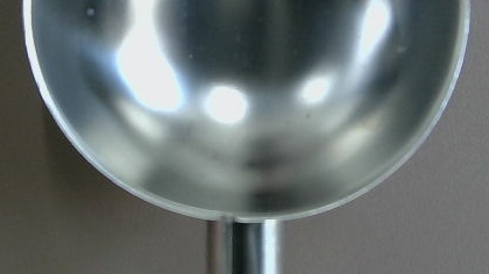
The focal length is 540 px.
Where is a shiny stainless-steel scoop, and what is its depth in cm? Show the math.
Pixel: (247, 21)
Edges: (66, 134), (426, 134)
Span in the image = 426 - 66 = 360 px
True span: about 8.5 cm
Distance = focal length * true span / span in the image = 540 * 8.5 / 360 = 12.8 cm
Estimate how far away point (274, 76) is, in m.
0.14
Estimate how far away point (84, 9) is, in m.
0.13
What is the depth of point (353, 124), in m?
0.13
